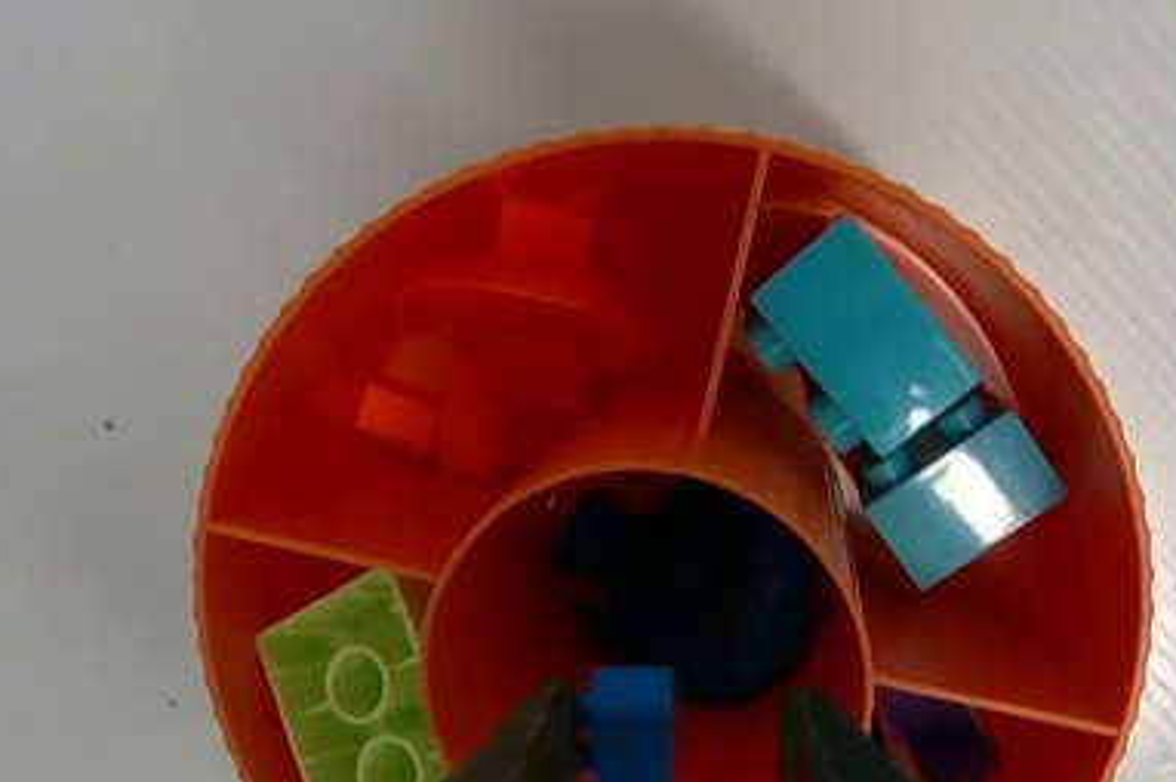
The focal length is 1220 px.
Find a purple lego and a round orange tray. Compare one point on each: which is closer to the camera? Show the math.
Purple lego: at (937, 731), depth: about 22.5 cm
Round orange tray: at (657, 223), depth: about 19.1 cm
Compare the depths: 19.1 < 22.5
Answer: round orange tray
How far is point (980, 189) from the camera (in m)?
0.26
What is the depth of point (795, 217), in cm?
17.8
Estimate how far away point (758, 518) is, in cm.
22.0
